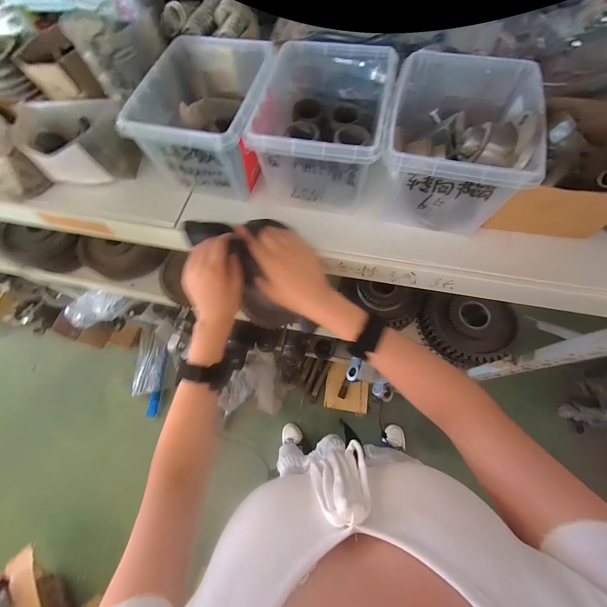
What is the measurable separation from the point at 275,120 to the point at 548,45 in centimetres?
42.5

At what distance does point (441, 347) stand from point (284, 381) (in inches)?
33.00

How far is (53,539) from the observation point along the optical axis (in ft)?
4.16

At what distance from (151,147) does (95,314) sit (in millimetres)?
895

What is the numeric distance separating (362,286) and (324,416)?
83.6cm

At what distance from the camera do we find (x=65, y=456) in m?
1.41

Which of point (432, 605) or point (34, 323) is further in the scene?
point (34, 323)

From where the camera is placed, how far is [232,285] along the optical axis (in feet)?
1.23

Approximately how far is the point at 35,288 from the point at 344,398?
56.39 inches

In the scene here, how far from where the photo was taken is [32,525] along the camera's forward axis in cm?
127.5

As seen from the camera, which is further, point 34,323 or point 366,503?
point 34,323

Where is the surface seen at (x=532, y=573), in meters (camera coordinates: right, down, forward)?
(0.130, 0.153, 0.158)

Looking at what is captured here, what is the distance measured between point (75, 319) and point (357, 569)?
121.4 cm

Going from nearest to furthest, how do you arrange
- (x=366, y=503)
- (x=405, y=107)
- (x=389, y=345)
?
(x=366, y=503) < (x=389, y=345) < (x=405, y=107)

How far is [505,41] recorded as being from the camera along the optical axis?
0.42 m

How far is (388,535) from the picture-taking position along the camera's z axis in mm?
182

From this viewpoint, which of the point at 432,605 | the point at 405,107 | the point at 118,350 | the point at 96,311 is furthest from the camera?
the point at 118,350

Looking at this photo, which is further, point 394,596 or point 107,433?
point 107,433

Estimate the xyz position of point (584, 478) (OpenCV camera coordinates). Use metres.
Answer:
(1.168, 0.725, 1.157)

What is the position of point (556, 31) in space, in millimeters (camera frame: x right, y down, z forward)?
(369, -398, 407)

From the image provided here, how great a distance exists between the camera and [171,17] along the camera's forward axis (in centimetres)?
40.1

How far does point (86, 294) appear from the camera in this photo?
39.59 inches

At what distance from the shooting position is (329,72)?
42.4cm
